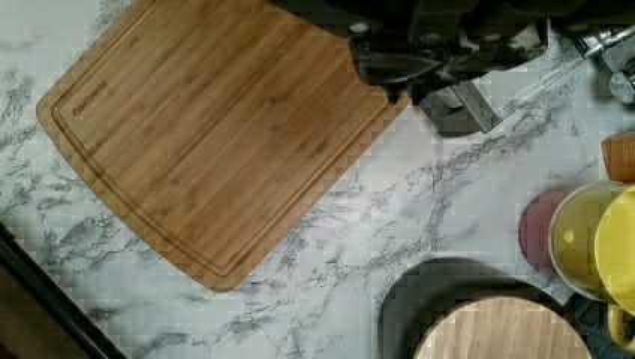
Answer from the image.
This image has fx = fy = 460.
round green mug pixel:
can't see any round green mug
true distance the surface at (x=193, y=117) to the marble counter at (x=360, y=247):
23.0cm
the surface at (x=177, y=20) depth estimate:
50.0cm
